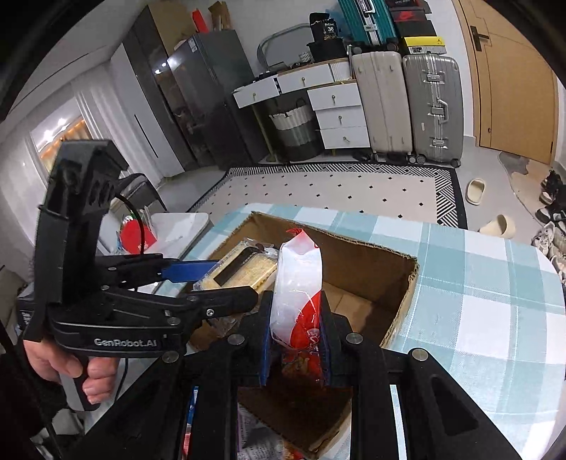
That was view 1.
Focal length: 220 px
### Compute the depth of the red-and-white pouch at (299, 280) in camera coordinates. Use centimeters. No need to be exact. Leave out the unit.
11

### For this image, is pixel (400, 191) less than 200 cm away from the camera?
Yes.

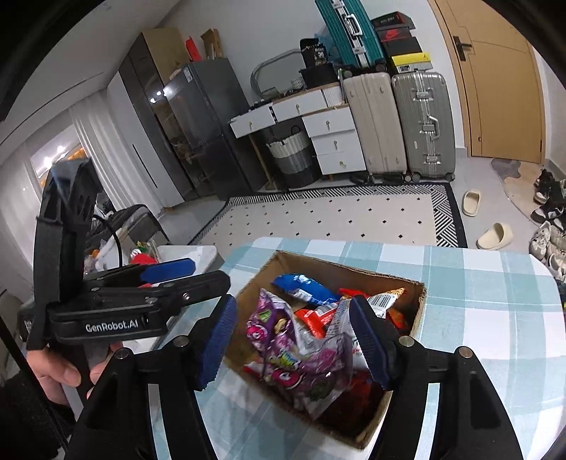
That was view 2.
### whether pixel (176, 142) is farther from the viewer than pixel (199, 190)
No.

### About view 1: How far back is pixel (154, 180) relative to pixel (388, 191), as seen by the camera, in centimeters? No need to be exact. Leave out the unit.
162

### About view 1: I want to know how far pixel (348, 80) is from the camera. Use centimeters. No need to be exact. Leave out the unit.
106

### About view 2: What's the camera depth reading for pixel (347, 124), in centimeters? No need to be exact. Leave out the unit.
125

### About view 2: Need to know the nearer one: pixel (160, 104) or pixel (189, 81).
pixel (189, 81)

